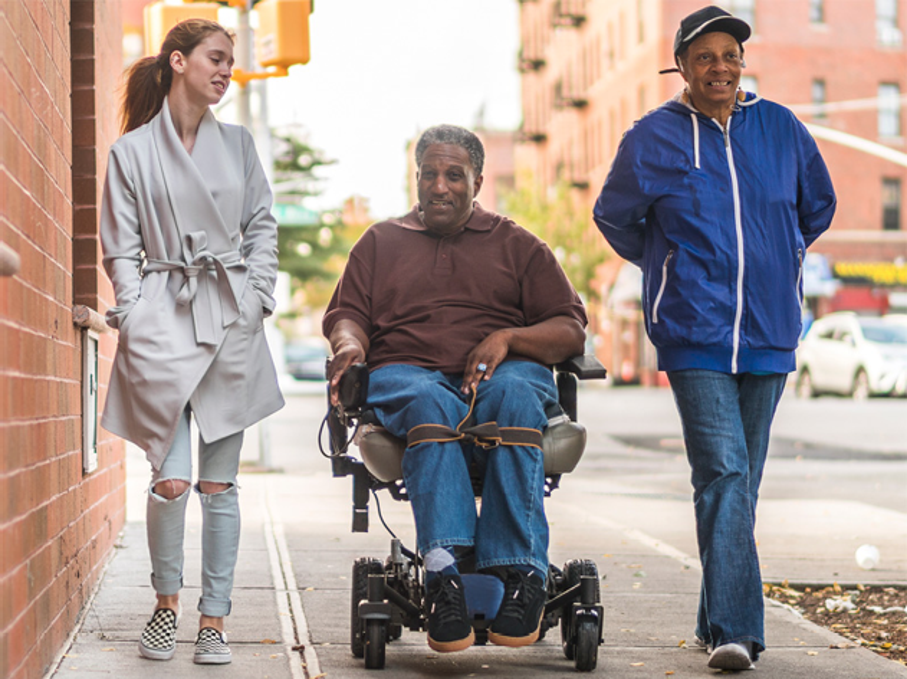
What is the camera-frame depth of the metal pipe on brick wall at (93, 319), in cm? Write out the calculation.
Edge pixels: (72, 316), (110, 327)
Actual size parallel to the image plane ≈ 14.9 cm
Size in pixels = sqrt((110 - 72)^2 + (327 - 316)^2) = 40 px
Focal length ≈ 1420 px
Distance from the camera = focal length * actual size / size in pixels = 1420 * 14.9 / 40 = 529.0 cm
